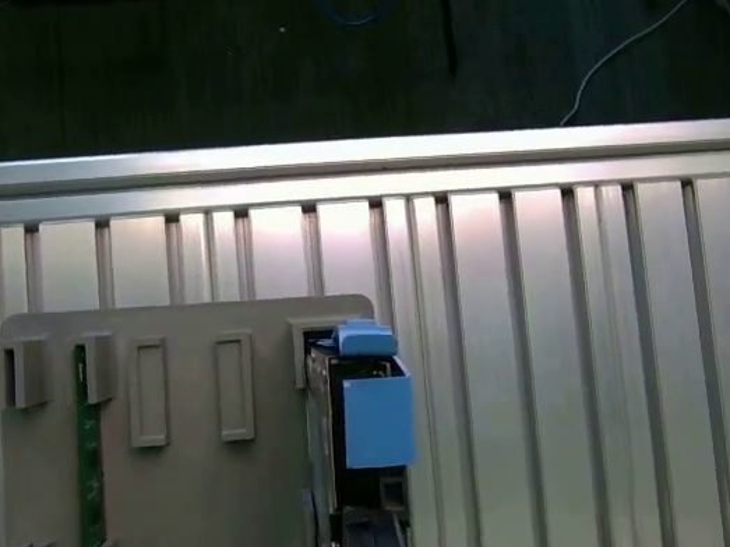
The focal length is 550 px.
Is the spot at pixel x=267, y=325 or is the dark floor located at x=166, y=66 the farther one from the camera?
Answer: The dark floor located at x=166, y=66.
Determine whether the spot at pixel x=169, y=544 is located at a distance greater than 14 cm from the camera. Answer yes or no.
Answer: Yes
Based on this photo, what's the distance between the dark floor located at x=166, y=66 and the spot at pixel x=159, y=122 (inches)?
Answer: ~4.6 in
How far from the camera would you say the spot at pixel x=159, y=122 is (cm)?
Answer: The depth is 109.9 cm.
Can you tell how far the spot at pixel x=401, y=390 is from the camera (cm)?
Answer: Roughly 16.1 cm from the viewpoint.
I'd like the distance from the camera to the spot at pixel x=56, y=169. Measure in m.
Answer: 0.304 m from the camera.
